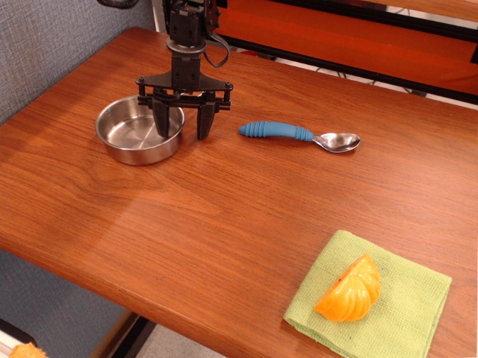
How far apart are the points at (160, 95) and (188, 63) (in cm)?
5.2
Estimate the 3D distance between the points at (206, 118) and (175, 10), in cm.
12.0
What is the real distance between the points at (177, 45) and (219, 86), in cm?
6.5
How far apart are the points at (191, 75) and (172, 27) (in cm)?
5.2
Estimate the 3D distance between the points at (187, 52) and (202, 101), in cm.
6.7
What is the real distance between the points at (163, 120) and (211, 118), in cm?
5.3
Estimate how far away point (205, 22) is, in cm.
42.6
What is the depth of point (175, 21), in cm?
42.9
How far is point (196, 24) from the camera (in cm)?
42.6
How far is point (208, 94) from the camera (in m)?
0.491
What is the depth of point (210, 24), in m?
0.436
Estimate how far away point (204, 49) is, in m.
0.448
